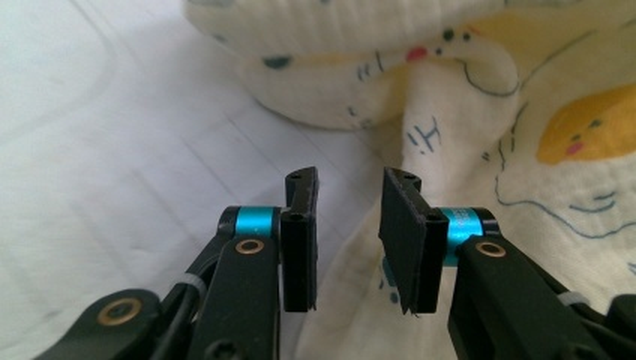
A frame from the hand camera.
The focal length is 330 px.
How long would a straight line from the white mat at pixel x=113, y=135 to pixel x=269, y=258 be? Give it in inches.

3.3 in

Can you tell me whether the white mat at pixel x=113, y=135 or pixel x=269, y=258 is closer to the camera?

pixel x=269, y=258

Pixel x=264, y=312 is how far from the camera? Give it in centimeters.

5.3 cm

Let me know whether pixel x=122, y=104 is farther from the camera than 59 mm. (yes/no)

yes

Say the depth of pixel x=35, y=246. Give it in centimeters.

9.2 cm

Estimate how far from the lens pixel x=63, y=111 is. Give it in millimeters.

111 mm

